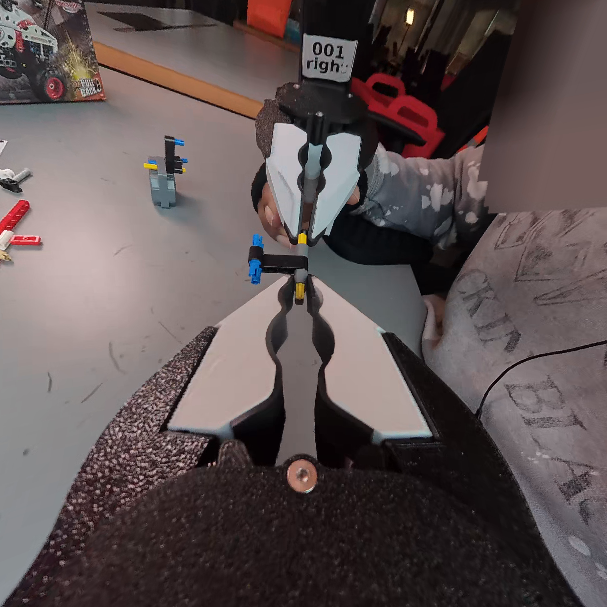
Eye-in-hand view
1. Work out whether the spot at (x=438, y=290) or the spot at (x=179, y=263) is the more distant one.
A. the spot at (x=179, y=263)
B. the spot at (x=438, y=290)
B
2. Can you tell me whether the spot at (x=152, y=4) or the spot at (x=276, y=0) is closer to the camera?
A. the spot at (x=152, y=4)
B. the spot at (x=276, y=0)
B
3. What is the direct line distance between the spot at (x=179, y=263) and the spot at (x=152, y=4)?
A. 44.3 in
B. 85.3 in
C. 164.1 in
C
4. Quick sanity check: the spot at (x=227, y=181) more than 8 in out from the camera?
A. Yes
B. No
A
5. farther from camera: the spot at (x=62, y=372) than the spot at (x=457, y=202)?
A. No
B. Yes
A
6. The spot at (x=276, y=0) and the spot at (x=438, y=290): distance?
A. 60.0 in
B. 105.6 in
B
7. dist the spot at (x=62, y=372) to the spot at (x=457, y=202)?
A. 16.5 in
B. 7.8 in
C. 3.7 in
A
